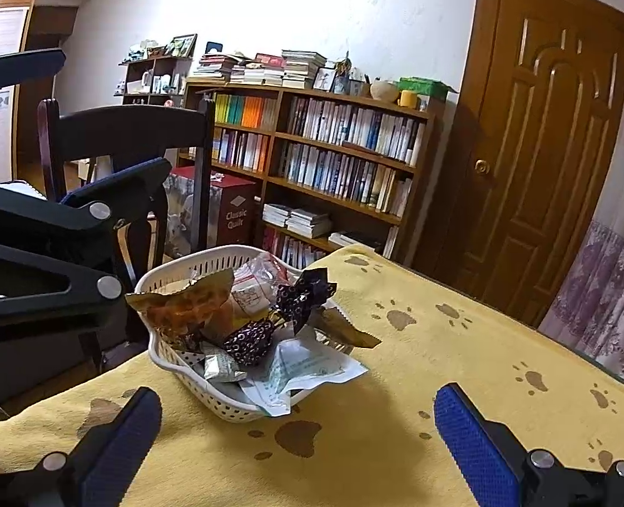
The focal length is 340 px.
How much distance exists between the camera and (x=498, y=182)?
1.482m

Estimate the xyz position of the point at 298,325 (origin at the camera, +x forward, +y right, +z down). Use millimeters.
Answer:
(234, -9, 50)

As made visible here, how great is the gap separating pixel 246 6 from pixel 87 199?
8.399 feet

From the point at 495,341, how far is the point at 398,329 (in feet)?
0.566

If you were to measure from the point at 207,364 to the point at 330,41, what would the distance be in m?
1.999

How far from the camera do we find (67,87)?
3.589 m

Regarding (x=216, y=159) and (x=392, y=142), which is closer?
(x=392, y=142)

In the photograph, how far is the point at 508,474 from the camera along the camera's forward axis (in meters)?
0.061

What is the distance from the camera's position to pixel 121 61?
275.6cm

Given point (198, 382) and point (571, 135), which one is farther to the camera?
point (571, 135)

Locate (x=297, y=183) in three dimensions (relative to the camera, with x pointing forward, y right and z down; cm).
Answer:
(185.6, -7.9, -38.7)

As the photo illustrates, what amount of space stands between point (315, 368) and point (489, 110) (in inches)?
65.23

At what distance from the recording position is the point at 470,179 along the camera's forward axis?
1.551 m

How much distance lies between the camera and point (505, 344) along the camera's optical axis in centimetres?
44.7

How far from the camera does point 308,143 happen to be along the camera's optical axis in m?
1.722

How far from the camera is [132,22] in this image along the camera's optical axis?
2.616 metres

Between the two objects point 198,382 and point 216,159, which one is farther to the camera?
point 216,159

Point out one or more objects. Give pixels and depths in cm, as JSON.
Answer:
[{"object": "white paper sachet", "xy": [307, 369], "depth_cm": 23.1}, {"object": "orange-brown packet", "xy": [184, 308], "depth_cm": 22.5}, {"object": "pale wrapped pack", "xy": [254, 288], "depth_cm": 25.0}, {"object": "dark dotted wrapper", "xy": [301, 294], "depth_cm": 23.7}, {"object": "dark wooden chair", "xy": [123, 135], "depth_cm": 55.9}, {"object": "brown door", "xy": [540, 147], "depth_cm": 132.0}]
